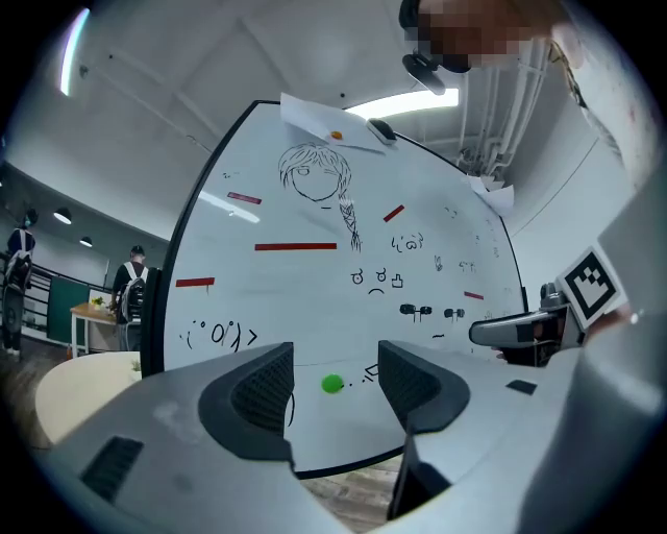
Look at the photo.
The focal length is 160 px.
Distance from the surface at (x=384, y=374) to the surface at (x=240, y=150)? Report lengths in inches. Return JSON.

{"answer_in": 17.0}

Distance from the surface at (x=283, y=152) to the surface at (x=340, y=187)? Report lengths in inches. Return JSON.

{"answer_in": 5.9}

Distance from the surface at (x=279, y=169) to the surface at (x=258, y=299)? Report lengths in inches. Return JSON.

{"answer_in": 9.8}

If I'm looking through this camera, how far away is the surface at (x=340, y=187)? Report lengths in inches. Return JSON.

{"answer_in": 11.8}

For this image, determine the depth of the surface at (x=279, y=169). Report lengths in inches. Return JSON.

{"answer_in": 10.7}

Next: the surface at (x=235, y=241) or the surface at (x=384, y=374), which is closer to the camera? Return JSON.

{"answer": "surface at (x=384, y=374)"}

